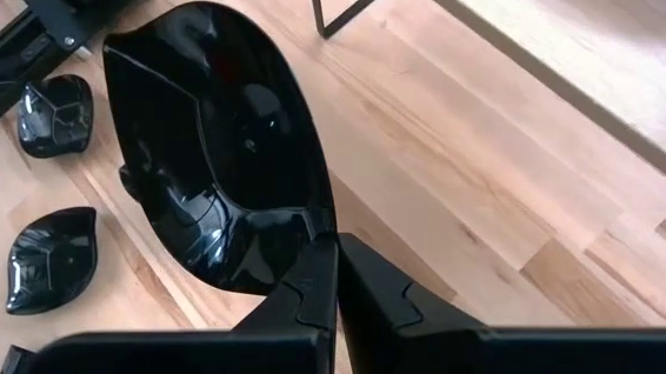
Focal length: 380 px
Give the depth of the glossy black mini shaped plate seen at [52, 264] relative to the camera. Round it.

About 34 centimetres.

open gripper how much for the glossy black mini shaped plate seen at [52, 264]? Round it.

About 8 centimetres.

